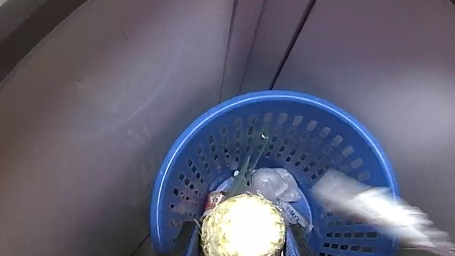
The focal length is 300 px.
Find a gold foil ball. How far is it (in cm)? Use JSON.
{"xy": [242, 234], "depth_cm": 10.8}
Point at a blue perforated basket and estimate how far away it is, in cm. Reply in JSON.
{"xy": [314, 138], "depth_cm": 35.9}
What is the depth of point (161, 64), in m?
0.200
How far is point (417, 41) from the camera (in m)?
0.185
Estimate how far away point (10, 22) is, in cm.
6.8
